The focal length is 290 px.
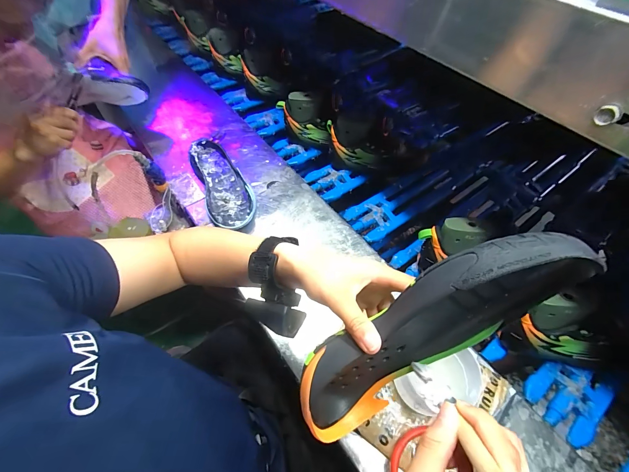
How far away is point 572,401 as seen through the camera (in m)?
0.439

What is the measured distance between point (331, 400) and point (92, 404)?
0.185 meters

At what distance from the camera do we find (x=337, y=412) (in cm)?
27.1

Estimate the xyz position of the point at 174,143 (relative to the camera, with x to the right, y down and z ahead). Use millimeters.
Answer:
(-334, -221, 704)

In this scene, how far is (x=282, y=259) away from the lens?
29.3cm

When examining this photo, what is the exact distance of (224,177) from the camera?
2.051 feet

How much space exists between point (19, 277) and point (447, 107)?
104.1 centimetres

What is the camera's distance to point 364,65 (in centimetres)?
104.7

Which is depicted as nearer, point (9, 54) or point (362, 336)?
point (362, 336)

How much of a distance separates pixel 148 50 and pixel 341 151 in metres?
1.056

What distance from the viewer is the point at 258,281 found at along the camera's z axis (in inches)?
12.24

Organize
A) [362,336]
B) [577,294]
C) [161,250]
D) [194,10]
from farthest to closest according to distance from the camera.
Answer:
1. [194,10]
2. [577,294]
3. [161,250]
4. [362,336]

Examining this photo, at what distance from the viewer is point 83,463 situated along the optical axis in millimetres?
162

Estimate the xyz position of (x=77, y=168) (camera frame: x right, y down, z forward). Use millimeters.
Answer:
(-591, -168, 734)

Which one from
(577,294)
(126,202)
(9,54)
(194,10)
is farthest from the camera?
(194,10)

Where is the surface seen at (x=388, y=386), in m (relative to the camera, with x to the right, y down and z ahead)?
(0.103, 0.209, 0.409)

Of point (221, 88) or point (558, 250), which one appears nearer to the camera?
point (558, 250)

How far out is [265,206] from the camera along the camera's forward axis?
61.0 cm

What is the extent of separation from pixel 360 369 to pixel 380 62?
3.614 ft

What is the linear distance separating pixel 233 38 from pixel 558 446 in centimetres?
115.6

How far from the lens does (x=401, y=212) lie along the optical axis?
65.6 centimetres

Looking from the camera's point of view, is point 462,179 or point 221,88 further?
point 221,88

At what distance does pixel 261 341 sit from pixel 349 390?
285 millimetres
